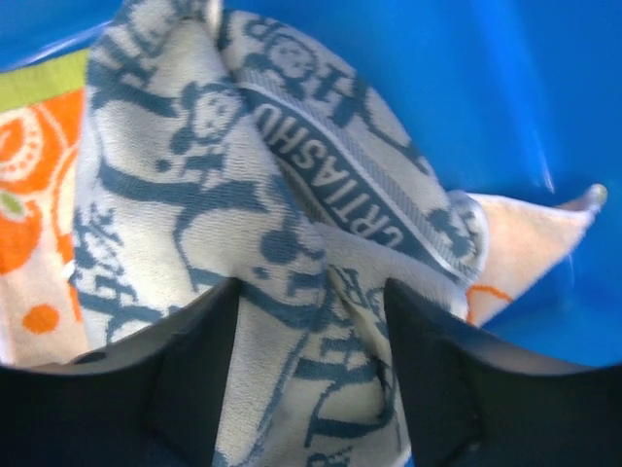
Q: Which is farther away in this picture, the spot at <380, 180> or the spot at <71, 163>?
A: the spot at <71, 163>
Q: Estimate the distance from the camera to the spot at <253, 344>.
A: 5.6 inches
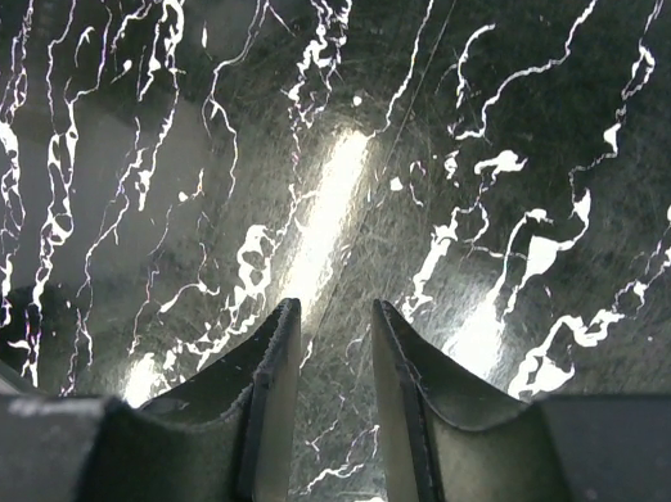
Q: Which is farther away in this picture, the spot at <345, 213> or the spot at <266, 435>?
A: the spot at <345, 213>
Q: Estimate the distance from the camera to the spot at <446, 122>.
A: 9.8 inches
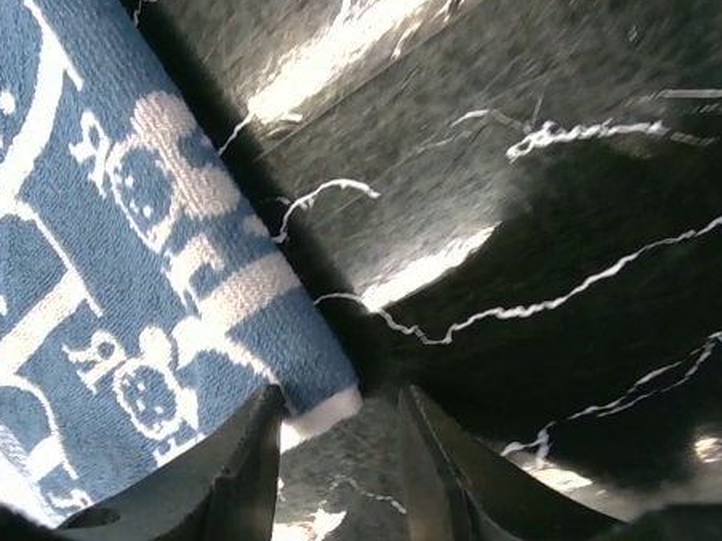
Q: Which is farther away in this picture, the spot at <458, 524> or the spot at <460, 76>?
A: the spot at <460, 76>
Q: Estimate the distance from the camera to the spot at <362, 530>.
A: 6.7 inches
